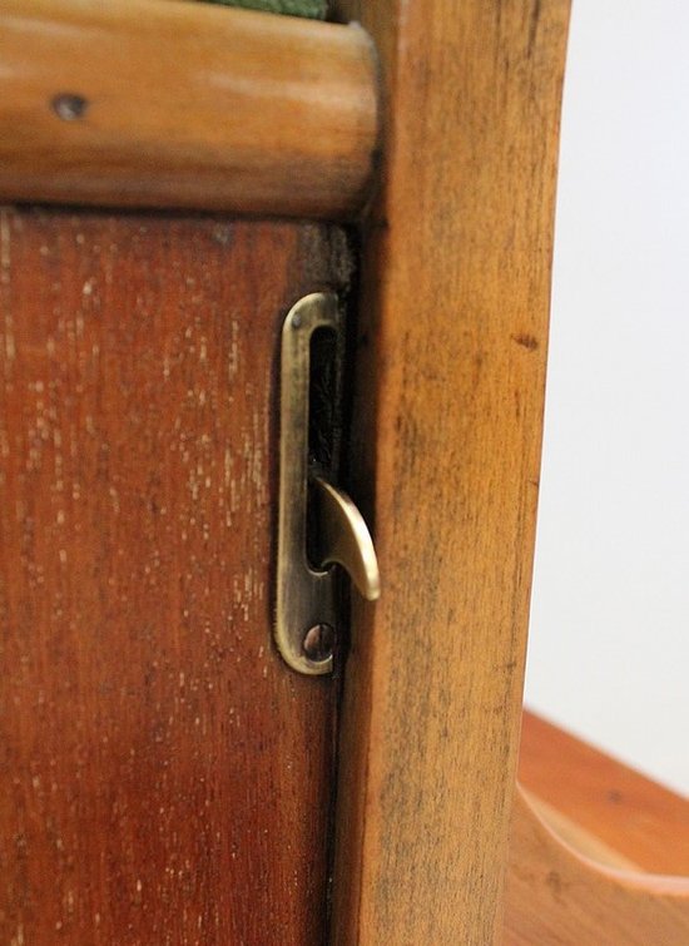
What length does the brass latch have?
8 cm
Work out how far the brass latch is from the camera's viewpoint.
30 cm
